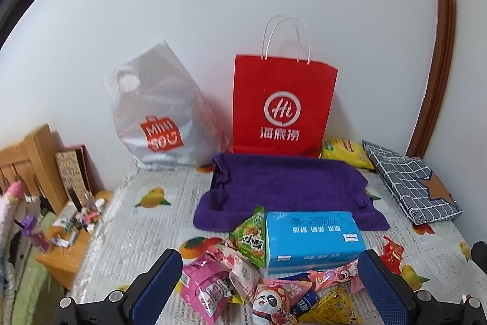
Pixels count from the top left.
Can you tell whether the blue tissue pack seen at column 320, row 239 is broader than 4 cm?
Yes.
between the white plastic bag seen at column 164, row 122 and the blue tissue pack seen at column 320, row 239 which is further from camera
The white plastic bag, it's more distant.
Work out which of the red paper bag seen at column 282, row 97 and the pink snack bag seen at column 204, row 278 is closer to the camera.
The pink snack bag is closer to the camera.
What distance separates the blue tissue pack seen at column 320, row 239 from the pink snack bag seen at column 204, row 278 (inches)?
6.7 in or so.
